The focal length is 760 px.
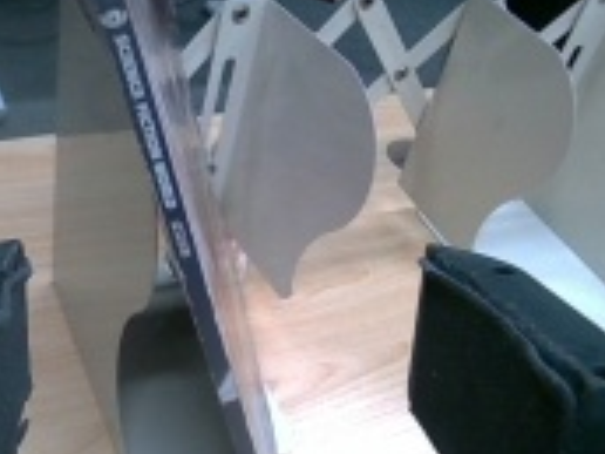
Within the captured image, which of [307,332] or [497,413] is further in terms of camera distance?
[307,332]

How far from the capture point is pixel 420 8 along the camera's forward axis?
2.530 m

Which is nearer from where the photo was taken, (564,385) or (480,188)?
(564,385)

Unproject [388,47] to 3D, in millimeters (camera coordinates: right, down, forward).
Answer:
(44, -98, 438)

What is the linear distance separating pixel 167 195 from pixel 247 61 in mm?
215

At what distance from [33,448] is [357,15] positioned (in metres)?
0.270

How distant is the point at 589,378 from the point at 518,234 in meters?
0.475

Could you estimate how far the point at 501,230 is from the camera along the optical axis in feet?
1.757

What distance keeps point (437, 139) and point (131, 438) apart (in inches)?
10.09

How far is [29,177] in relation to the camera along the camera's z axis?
0.463 metres

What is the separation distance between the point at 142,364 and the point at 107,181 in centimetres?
11.9

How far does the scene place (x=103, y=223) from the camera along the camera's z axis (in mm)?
303

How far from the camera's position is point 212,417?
0.361 m

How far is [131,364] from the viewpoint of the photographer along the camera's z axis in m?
0.370

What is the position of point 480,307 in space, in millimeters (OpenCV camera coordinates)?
(19, 9, 90)

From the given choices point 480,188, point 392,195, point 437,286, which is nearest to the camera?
point 437,286

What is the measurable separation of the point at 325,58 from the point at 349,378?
16.4 centimetres

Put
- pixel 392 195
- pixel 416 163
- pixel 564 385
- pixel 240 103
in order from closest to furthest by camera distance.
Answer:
pixel 564 385 → pixel 240 103 → pixel 416 163 → pixel 392 195

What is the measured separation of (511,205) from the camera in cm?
56.1

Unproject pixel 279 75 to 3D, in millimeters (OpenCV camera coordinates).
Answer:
(-12, -72, 370)

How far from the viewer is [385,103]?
63.9 cm

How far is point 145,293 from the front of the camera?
267 millimetres

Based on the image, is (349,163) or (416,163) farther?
(416,163)
